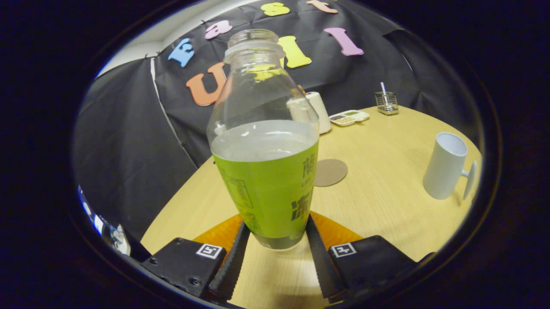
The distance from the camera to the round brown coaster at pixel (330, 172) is 271 mm.
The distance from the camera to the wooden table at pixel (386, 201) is 146 mm.
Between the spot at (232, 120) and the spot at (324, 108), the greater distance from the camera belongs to the spot at (324, 108).
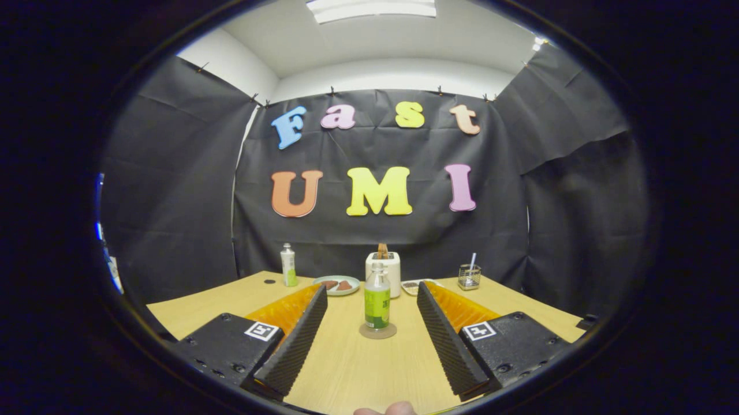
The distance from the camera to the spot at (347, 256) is 896 mm.
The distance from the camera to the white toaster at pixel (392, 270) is 593 mm.
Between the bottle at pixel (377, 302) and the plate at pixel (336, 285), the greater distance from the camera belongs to the plate.
